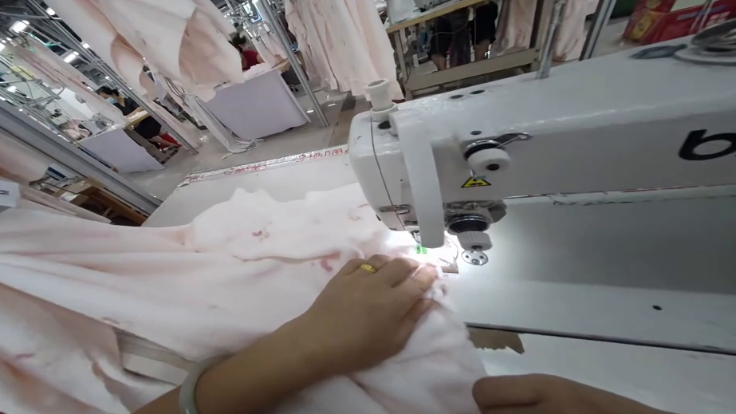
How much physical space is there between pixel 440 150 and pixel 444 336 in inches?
8.23

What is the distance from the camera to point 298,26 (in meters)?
1.862

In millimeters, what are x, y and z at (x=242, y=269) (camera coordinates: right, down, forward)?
(-163, 109, 310)

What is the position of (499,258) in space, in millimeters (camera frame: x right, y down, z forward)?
(124, 65, 314)

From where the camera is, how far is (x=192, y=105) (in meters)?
1.935

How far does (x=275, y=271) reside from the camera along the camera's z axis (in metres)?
0.323

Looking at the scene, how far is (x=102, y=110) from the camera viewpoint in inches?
73.94

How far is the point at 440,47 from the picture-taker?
215.6 cm

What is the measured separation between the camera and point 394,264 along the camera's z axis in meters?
0.268

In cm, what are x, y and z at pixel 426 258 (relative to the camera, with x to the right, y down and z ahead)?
(5.7, 7.1, 31.5)

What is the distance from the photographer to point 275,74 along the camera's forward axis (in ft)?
5.904

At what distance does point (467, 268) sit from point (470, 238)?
0.136 meters

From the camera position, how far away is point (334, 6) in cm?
85.4

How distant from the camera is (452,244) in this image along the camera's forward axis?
33.2 centimetres
